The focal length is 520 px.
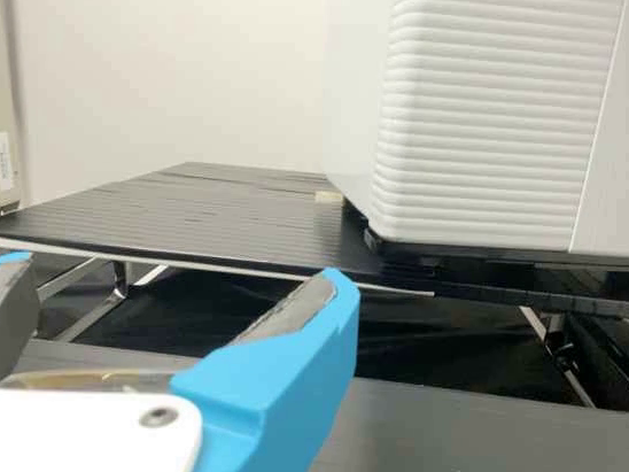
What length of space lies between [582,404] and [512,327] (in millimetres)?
221

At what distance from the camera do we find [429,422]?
0.216 meters

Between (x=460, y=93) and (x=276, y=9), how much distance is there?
859mm

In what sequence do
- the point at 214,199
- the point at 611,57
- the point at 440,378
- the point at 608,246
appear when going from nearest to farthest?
the point at 611,57 → the point at 608,246 → the point at 440,378 → the point at 214,199

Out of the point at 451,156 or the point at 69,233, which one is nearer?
the point at 451,156

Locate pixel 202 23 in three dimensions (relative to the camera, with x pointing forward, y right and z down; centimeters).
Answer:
(109.0, -23.4, -44.5)

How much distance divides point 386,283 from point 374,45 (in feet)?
0.603

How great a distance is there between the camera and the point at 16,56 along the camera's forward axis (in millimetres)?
1163

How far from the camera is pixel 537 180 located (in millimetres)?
328

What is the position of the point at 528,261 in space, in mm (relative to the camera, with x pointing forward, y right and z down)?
(357, 148, 17)

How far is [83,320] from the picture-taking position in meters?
0.721

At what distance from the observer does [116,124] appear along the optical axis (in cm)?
117.3

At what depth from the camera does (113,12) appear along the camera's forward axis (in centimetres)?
110.9

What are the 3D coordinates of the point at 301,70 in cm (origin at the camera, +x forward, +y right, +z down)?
(108.8, -2.8, -34.8)

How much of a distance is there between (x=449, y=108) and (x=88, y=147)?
1073 mm

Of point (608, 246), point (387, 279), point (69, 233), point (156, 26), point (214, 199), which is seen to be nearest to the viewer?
point (608, 246)

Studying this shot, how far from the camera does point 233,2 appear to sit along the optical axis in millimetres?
1071

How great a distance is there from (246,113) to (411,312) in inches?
22.84

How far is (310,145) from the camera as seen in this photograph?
1127mm

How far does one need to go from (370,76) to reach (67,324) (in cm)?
55.5

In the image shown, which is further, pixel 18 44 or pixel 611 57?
pixel 18 44

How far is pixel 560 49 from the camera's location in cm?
30.3

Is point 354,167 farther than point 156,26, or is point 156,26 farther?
point 156,26
